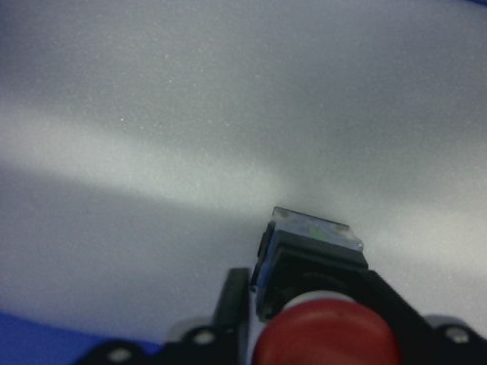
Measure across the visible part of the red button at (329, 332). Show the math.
Actual span: about 3.3 cm
Edges: (263, 332), (391, 332)
Span in the image = 391 - 263 = 128 px
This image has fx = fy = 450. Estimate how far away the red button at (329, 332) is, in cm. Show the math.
Distance from the camera = focal length * actual span / span in the image = 450 * 3.3 / 128 = 11.6 cm
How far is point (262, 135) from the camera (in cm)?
18.2
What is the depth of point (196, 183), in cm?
18.5
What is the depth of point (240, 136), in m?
0.182
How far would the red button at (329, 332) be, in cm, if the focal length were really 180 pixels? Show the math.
Distance from the camera = focal length * actual span / span in the image = 180 * 3.3 / 128 = 4.6 cm
